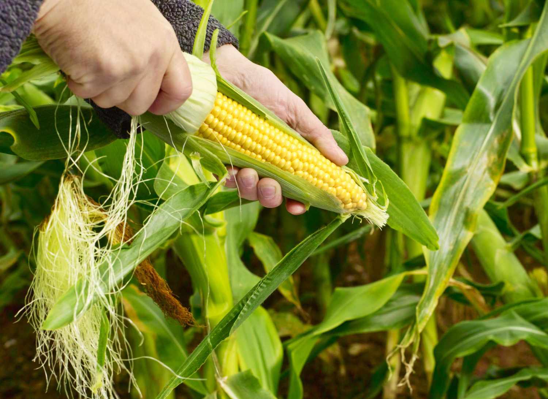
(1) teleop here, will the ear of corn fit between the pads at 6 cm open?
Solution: Yes.
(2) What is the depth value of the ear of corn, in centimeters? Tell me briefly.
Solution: It's about 58.4 cm away.
